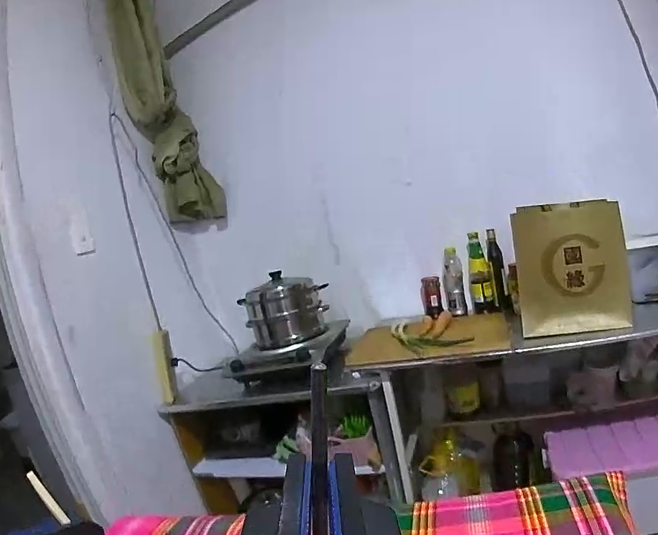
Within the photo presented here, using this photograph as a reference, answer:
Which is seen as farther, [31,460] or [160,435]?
[31,460]

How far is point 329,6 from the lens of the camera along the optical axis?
1.45 m

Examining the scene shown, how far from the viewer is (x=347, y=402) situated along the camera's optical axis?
119.8 cm

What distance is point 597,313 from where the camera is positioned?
0.94 metres

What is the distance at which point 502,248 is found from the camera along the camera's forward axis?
4.607 ft

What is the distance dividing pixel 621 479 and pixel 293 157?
4.640 ft

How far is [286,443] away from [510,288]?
34.36 inches

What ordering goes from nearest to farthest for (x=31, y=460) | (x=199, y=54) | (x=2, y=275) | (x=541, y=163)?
1. (x=2, y=275)
2. (x=541, y=163)
3. (x=199, y=54)
4. (x=31, y=460)

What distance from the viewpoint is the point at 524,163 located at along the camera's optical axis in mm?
1348

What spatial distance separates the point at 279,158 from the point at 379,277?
1.866ft

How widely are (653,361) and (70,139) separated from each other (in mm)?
1968

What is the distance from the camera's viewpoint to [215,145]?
1662mm

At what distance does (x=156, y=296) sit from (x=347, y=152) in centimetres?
81.7

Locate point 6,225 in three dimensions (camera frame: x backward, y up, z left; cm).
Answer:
(-100.1, 16.7, 89.4)

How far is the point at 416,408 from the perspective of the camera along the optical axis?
1.37 meters

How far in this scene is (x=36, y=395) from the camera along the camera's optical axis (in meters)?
1.07

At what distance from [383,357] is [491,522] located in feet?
2.22

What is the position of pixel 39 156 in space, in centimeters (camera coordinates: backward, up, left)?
(-107.1, 37.0, 82.8)

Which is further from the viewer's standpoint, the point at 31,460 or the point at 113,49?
the point at 31,460

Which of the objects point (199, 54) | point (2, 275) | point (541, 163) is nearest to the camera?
point (2, 275)

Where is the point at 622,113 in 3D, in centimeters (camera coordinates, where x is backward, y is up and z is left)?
(-120.7, 57.9, -98.5)

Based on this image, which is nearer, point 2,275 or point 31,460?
point 2,275

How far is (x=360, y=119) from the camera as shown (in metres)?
1.49
